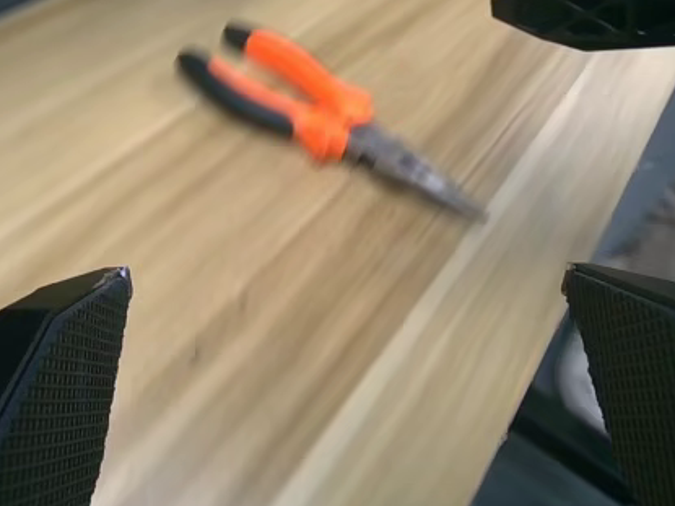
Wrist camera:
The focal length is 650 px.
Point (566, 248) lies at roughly 0.31 m from the camera.
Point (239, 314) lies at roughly 0.24 m from the camera.
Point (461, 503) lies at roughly 0.23 m from the camera.
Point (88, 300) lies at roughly 0.08 m from the camera.
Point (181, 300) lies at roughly 0.24 m from the camera.
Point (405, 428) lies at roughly 0.24 m from the camera.
